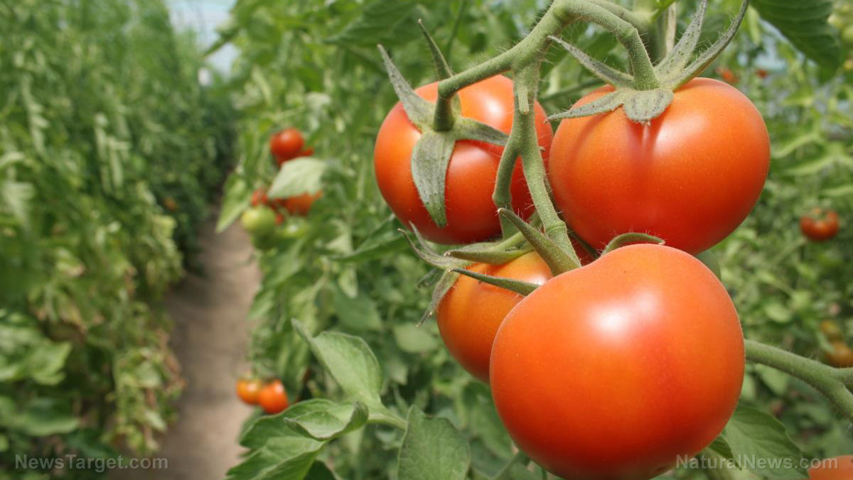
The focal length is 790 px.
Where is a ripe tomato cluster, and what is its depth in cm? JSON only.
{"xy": [281, 206], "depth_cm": 93.4}
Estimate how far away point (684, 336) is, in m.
0.22
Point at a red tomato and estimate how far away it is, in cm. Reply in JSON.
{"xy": [662, 169], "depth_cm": 24.5}
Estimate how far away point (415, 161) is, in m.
0.30
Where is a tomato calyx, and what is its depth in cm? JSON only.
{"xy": [435, 137], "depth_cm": 30.2}
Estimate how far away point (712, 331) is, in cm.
22.3
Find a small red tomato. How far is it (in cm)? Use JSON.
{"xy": [460, 165], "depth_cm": 29.8}
